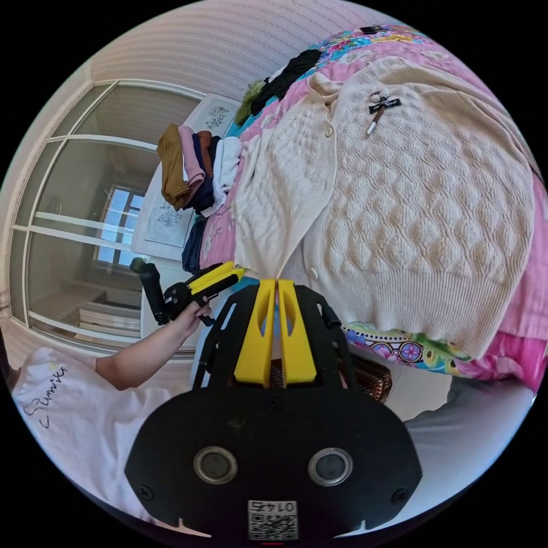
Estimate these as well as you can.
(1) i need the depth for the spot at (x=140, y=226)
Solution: 39.3in
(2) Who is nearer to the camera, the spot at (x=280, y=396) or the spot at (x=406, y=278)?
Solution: the spot at (x=280, y=396)
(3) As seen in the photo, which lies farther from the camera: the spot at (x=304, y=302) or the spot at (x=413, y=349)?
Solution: the spot at (x=413, y=349)
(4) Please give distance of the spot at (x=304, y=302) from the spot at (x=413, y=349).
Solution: 6.6in
